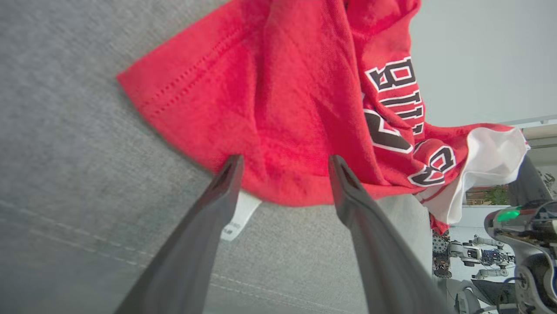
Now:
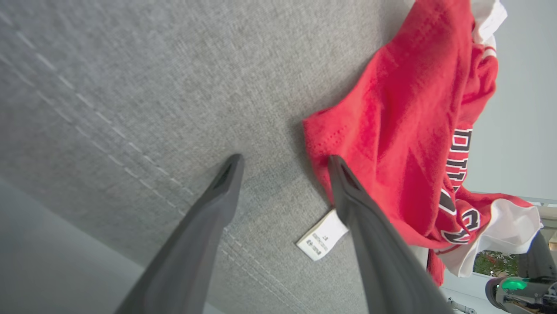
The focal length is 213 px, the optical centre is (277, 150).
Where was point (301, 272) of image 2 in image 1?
[229, 257]
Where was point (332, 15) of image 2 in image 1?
out of view
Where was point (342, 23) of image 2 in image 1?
out of view
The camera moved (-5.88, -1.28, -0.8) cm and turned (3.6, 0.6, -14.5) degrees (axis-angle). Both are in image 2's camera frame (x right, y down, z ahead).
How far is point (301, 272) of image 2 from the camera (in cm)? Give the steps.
Match in image 1: (229, 257)
Lens distortion: small
Without the rotation = (229, 257) rotated by (-3.6, -0.6, 14.5) degrees = (197, 258)
Shift in x = 197 - 301 = -104 px
Pixels from centre = 197 - 277 = -80 px
Depth = (focal length × move right - pixels from centre × move ahead) / shift = (213 × (-5.88) - (-80) × (-0.8)) / (-104) = (-1252.44 - 64) / (-104) = -1316.44 / (-104) = 12.7 cm
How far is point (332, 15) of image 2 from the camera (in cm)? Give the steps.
Match in image 1: out of view, so can't triangulate
Depth ≈ 9.5 cm
